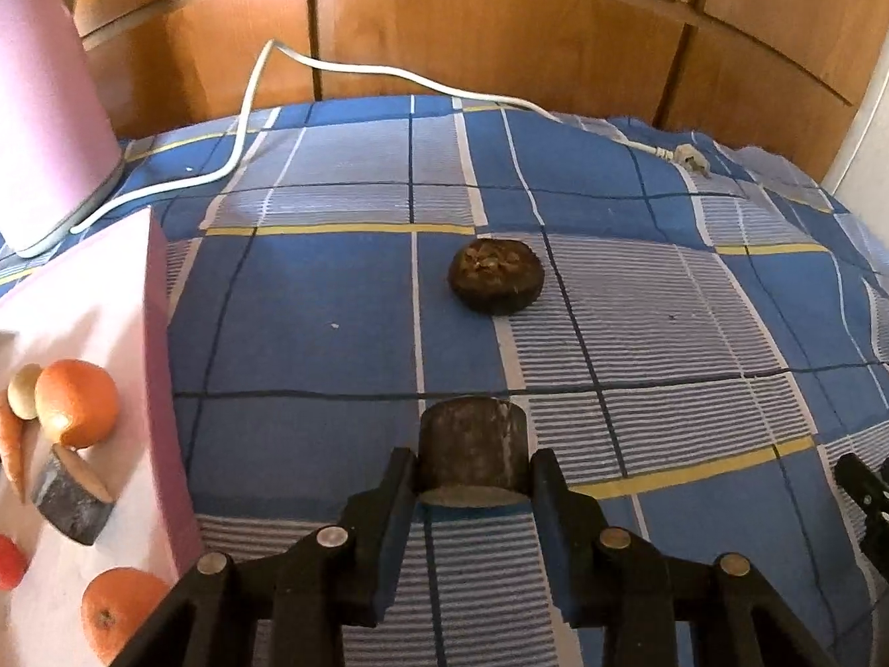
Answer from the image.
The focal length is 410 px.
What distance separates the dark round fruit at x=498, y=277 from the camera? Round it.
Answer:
Roughly 18 centimetres from the viewpoint.
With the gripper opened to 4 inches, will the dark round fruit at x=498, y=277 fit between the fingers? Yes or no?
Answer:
Yes
